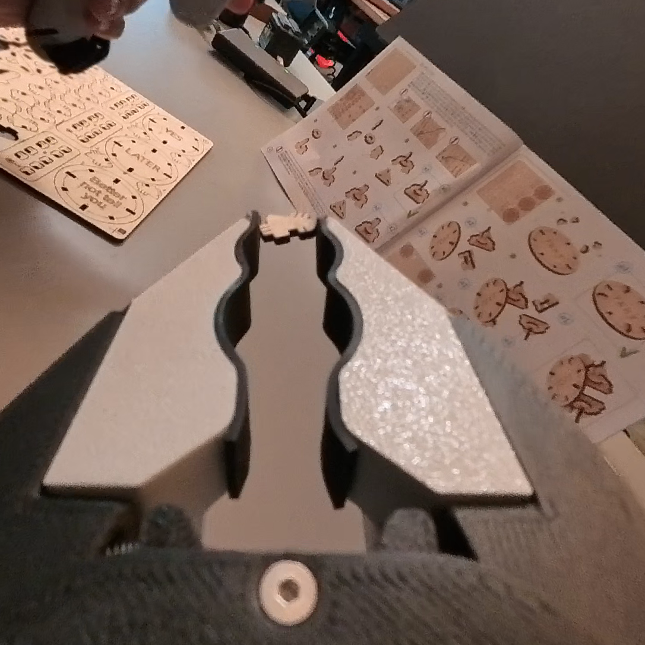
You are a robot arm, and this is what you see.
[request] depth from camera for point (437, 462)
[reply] 71 mm
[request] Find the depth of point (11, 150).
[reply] 253 mm
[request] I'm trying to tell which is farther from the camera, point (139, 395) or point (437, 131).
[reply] point (437, 131)
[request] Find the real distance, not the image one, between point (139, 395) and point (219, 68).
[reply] 577 mm
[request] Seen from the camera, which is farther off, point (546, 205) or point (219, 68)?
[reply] point (219, 68)
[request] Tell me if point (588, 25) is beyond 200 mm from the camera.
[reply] yes
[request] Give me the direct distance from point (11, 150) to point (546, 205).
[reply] 338 mm
